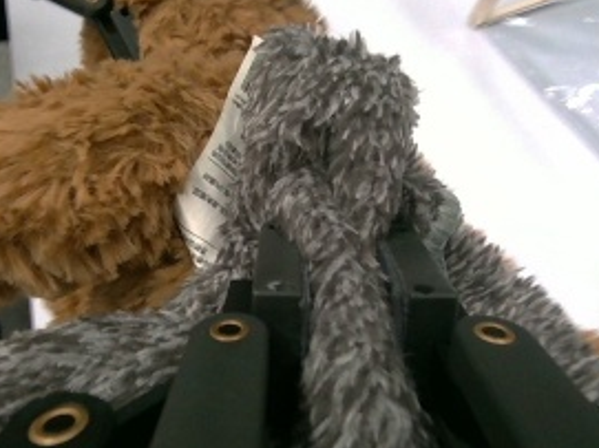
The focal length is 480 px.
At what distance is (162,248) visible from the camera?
0.494ft

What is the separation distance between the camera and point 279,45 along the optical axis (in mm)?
121

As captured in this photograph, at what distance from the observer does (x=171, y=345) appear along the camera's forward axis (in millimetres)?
85

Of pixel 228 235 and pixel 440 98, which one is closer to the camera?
pixel 228 235

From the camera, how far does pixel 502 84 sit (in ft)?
0.954

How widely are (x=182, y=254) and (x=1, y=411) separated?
0.298 feet

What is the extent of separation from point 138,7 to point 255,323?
0.153m

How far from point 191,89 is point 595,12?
0.301 meters

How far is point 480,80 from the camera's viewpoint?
0.967ft

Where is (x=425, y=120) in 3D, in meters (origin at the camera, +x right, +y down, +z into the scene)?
(0.073, -0.060, 0.279)

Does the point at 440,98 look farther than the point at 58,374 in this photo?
Yes

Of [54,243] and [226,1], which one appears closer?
[54,243]

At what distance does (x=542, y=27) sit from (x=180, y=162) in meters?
0.284

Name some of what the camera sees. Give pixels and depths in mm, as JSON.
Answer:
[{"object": "grey fuzzy garment", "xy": [337, 195], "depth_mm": 94}, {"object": "white label", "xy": [217, 179], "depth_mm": 138}]

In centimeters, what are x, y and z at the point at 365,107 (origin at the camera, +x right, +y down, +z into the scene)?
(1.4, -2.4, 9.9)

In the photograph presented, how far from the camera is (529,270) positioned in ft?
0.733

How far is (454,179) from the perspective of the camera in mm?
254

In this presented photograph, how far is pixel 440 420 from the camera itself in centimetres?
7.1
